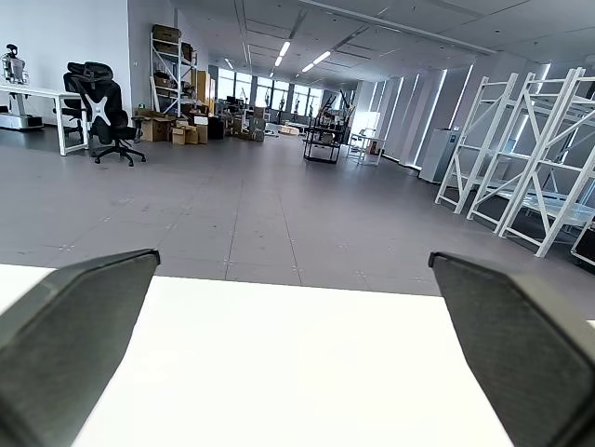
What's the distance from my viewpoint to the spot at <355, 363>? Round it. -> That's 36 cm.
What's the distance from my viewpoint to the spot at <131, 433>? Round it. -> That's 24 cm.
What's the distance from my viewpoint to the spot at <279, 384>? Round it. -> That's 31 cm.
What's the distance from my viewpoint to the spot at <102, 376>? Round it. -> That's 7 cm.
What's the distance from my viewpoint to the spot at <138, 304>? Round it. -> That's 9 cm.
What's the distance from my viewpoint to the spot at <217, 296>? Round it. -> That's 43 cm.
